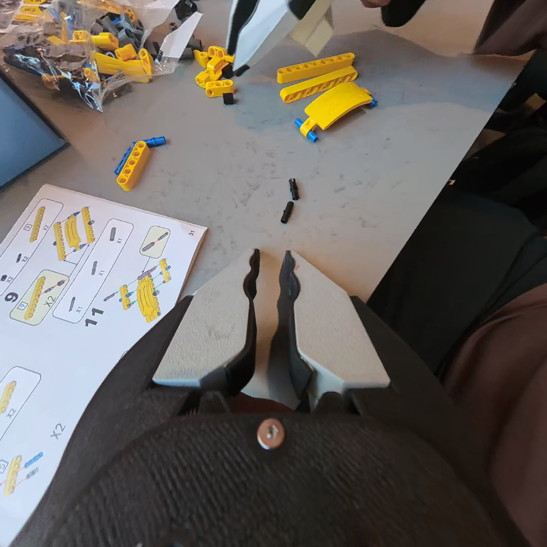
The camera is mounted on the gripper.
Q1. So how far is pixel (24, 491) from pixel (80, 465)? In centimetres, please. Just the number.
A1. 11.2

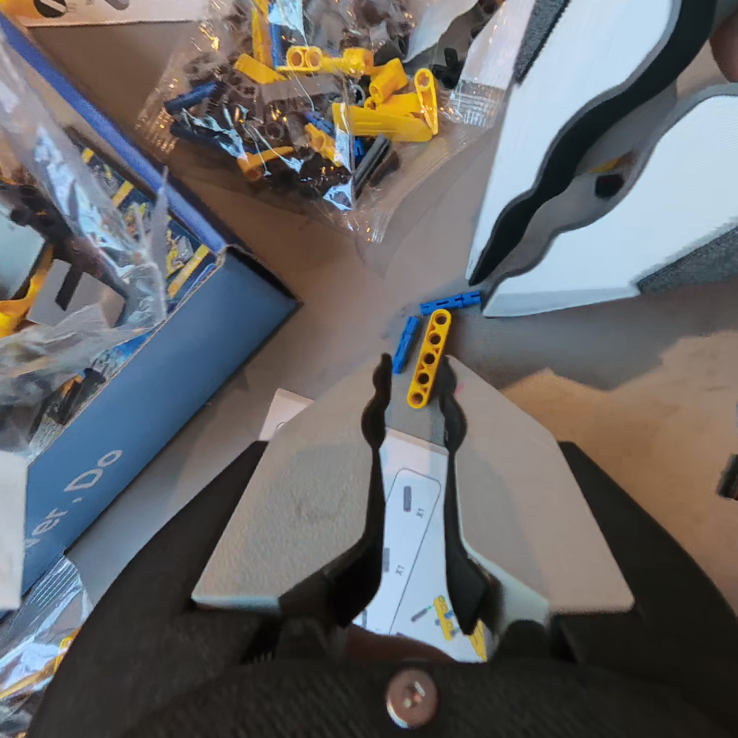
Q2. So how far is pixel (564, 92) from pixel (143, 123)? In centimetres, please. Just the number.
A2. 16.5

